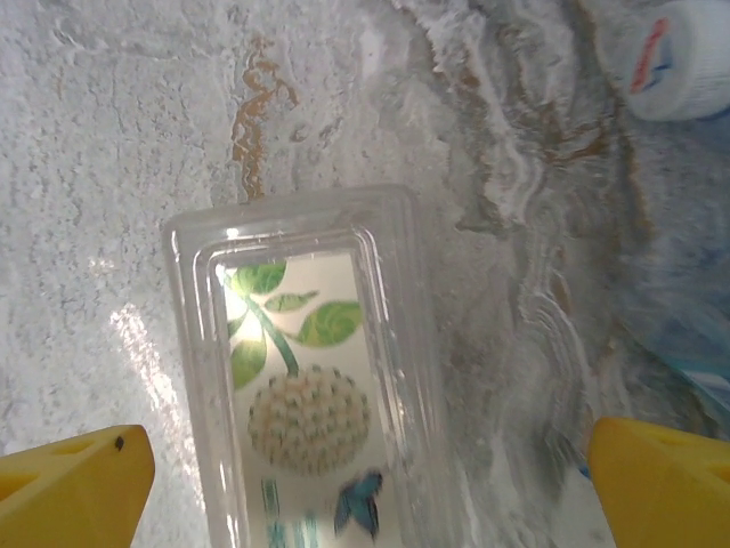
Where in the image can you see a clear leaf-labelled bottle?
(301, 400)

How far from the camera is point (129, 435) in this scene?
0.09m

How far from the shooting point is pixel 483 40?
15.6cm

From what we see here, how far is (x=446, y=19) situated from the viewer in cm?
15.6

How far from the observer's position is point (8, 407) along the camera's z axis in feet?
0.47

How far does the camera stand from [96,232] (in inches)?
5.84

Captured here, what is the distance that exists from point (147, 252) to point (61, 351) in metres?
0.04

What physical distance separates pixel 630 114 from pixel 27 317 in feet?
0.71

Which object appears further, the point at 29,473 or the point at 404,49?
the point at 404,49

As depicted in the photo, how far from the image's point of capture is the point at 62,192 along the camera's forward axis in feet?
0.49

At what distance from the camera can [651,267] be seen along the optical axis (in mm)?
154

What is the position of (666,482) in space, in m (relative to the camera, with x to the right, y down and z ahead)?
(0.048, 0.034, 0.071)

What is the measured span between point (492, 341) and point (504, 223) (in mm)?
41

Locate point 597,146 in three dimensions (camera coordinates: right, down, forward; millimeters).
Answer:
(81, -45, 156)

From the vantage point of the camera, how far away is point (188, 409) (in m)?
0.15

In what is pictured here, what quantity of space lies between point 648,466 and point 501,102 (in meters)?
0.12

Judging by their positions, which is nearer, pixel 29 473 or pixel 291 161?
pixel 29 473
